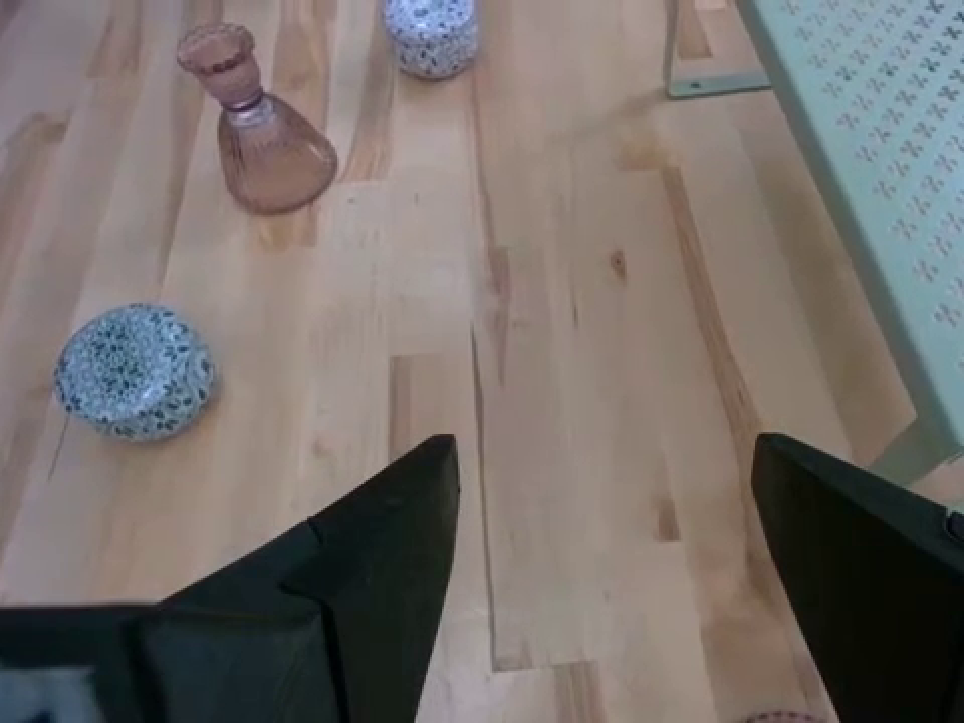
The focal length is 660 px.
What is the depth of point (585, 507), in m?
0.299
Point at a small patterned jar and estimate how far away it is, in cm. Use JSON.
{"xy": [135, 368], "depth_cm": 29.6}
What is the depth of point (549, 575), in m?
0.285
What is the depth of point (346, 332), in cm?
35.0
